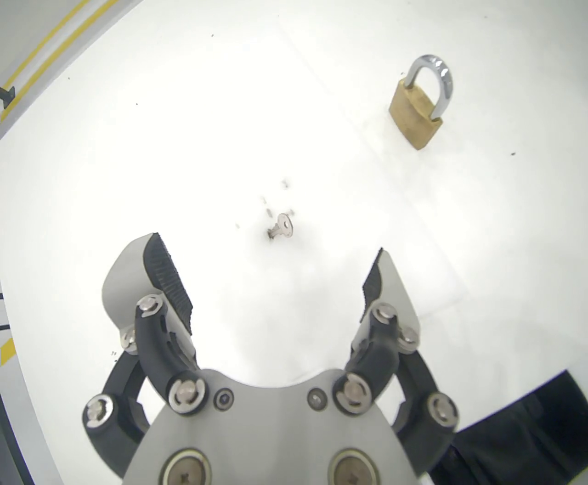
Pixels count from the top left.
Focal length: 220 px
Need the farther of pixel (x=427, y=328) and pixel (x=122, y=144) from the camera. pixel (x=122, y=144)
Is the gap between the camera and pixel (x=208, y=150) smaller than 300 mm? yes
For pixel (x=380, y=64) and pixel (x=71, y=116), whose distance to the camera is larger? pixel (x=71, y=116)
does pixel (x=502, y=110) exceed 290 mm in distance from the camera no
